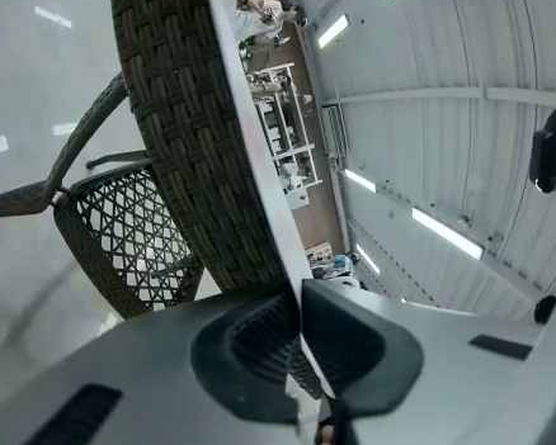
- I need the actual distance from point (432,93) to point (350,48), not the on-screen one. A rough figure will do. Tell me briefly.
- The real-world distance between point (432,93) and point (350,48) is approximately 2.0 meters.
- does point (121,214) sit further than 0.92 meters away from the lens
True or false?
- False
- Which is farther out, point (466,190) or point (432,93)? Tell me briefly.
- Of point (466,190) and point (432,93), the one farther from the camera is point (466,190).
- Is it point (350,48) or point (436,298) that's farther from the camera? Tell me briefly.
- For point (350,48) versus point (436,298), the deeper object is point (436,298).
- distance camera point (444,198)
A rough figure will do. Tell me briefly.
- From the viewpoint of this photo, point (444,198) is 2.1 meters away.
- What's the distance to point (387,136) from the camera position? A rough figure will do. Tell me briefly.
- Relative to the camera, point (387,136) sits at a depth of 2.8 meters.
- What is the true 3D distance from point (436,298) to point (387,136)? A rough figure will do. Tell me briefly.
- Going straight from point (436,298) to point (387,136) covers 3.3 meters.
